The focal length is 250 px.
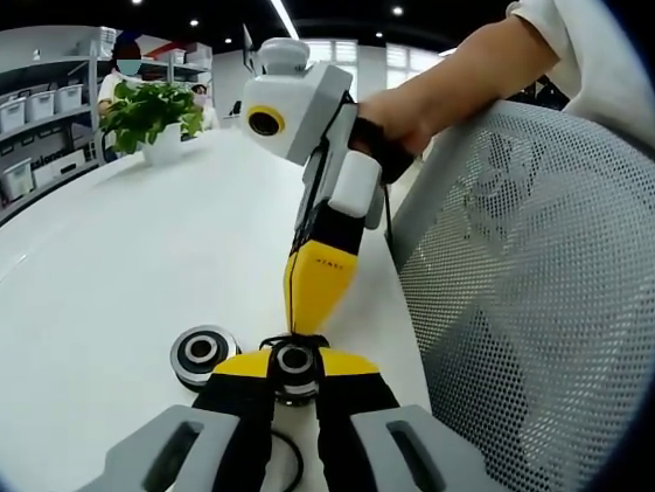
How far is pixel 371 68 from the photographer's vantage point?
453.2 centimetres

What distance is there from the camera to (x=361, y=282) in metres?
0.210

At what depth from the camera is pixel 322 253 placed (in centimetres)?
11.8

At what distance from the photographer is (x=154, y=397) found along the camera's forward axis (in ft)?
0.324

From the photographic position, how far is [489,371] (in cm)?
12.0

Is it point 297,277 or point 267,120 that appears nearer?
point 297,277

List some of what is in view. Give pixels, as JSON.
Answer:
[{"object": "thin black ring", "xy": [288, 337]}]

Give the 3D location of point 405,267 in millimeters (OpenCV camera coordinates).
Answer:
(81, 22, 246)

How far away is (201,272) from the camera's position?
0.206m

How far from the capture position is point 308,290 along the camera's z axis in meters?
0.118

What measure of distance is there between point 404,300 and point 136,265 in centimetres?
26.5

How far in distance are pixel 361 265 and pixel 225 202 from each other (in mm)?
238

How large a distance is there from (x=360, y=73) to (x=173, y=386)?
6.087m

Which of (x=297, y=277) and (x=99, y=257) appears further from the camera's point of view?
(x=99, y=257)

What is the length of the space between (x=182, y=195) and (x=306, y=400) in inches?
15.73

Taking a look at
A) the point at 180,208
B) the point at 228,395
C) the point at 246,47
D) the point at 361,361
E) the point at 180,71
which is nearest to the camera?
the point at 228,395

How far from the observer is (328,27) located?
3.672 meters

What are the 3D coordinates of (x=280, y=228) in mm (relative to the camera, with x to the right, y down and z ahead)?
(-55, -21, 286)
